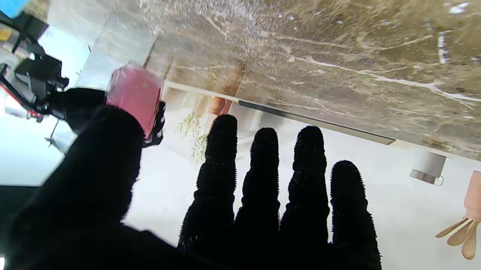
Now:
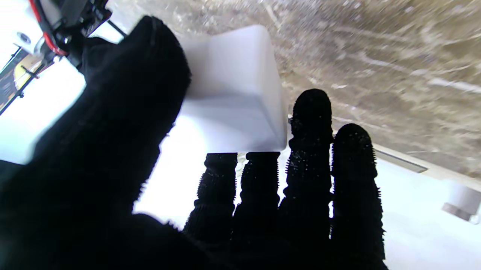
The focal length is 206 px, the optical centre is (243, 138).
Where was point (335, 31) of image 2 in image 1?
[278, 39]
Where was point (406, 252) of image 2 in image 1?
[380, 219]
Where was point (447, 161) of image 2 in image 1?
[408, 136]
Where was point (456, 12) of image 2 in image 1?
[383, 25]
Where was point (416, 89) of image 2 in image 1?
[366, 84]
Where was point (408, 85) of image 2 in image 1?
[358, 81]
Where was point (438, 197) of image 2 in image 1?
[406, 164]
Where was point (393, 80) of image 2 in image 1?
[343, 77]
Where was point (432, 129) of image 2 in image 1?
[388, 114]
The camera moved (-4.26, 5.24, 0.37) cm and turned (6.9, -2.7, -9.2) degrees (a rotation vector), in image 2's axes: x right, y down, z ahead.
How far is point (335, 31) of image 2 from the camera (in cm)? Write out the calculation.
In image 1: (278, 39)
Lens distortion: small
Without the rotation = (278, 39) rotated by (-6.9, 2.7, 9.2) degrees = (299, 74)
Shift in y = 74 − 31 = 43 px
Pixels from centre = 74 − 138 = -64 px
Depth = (focal length × move down − pixels from centre × move ahead) ÷ shift = (206 × 5.24 − (-64) × 0.37) ÷ 43 = (1079.44 − (-23.68)) ÷ 43 = 1103.12 ÷ 43 = 25.7 cm
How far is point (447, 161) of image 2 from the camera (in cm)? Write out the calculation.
In image 1: (408, 136)
Lens distortion: small
Without the rotation = (408, 136) rotated by (-6.9, 2.7, 9.2) degrees = (423, 190)
Shift in y = 190 − 161 = 29 px
Pixels from centre = 190 − 138 = 52 px
Depth = (focal length × move down − pixels from centre × move ahead) ÷ shift = (206 × 5.24 − 52 × 0.37) ÷ 29 = (1079.44 − 19.24) ÷ 29 = 1060.2 ÷ 29 = 36.6 cm
